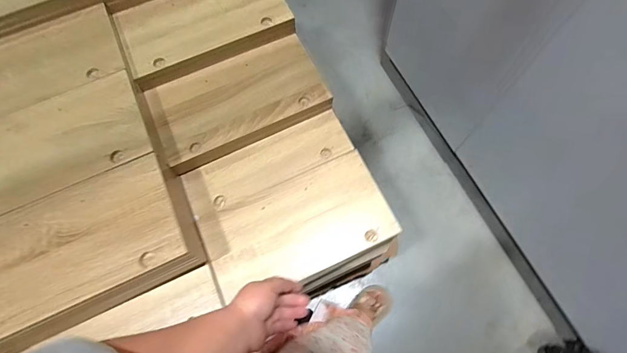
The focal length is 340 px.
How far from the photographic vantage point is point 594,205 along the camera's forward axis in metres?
0.886

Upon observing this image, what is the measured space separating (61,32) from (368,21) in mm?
1196

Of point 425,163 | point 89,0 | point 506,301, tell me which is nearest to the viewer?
point 89,0

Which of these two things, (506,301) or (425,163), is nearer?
(506,301)

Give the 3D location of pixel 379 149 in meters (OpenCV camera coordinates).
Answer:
(0.259, -0.106, 1.342)

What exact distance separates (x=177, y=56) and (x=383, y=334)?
1039mm

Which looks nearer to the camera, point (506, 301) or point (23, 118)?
point (23, 118)

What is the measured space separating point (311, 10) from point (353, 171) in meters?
1.138

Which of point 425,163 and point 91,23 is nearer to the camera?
point 91,23

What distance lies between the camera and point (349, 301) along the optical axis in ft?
3.869

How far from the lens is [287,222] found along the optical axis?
68.4 centimetres

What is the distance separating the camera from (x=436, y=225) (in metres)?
1.240

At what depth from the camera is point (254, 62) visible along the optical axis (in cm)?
77.2

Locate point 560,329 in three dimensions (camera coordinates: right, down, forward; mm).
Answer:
(787, 486, 1087)

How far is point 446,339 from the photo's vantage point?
114.3 centimetres

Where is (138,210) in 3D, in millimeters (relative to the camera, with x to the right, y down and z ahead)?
(-302, 59, 588)

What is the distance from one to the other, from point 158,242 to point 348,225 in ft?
1.123

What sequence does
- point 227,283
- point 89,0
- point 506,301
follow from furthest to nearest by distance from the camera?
point 506,301, point 89,0, point 227,283

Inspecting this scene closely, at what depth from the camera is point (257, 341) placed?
420mm

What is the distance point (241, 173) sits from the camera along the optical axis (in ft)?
2.406

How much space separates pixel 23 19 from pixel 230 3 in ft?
1.402

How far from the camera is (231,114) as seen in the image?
2.394 feet

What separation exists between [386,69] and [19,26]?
1.238 metres
